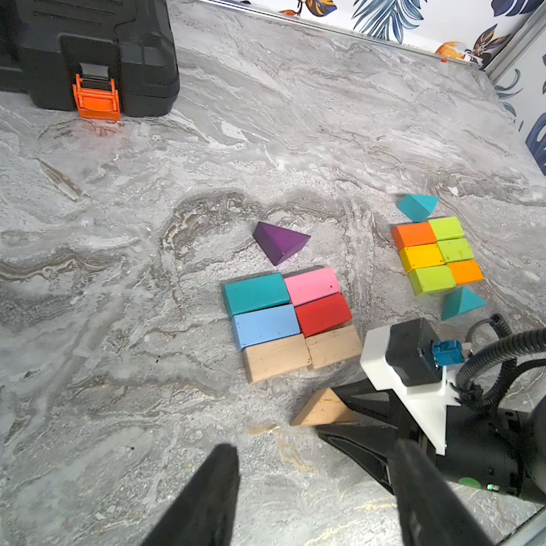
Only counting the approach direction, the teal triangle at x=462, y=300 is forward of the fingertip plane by 0.299 meters.
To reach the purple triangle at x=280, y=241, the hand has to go left.
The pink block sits 0.264 meters from the gripper's fingertips.
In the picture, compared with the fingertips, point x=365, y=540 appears lower.
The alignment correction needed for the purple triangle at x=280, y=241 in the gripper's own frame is 0.041 meters to the left and 0.052 meters down.
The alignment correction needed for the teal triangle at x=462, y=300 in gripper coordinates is 0.180 meters to the right and 0.134 meters down.
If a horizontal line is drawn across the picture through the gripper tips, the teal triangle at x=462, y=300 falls above it.
